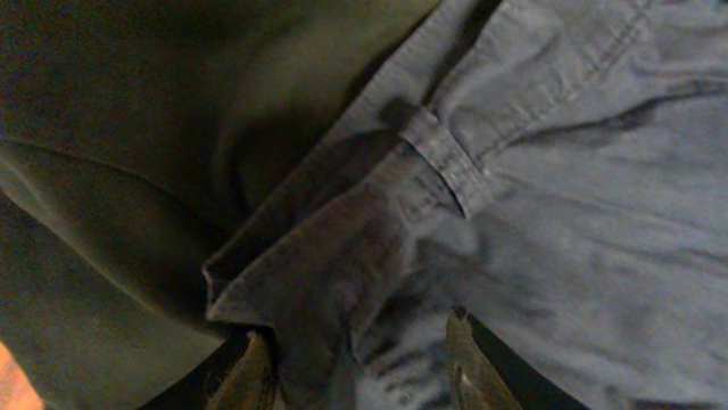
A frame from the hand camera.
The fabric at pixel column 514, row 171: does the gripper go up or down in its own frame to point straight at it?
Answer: Up
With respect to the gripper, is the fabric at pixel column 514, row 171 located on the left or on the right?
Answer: Right
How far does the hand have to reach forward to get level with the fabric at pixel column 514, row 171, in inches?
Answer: 1.6 in
